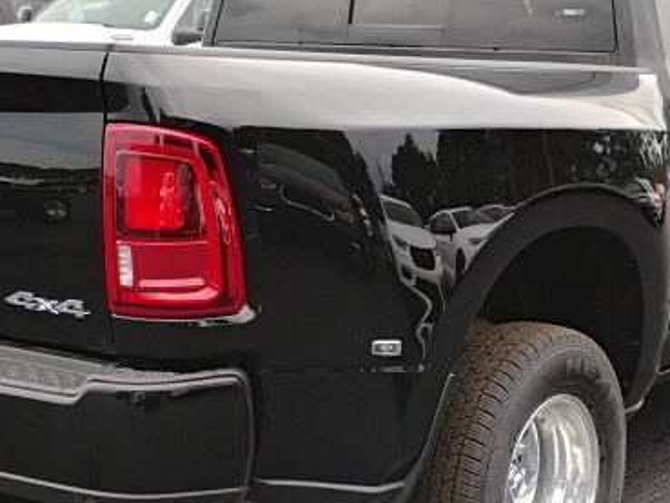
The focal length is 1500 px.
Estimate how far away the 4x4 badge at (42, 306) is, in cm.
299.6
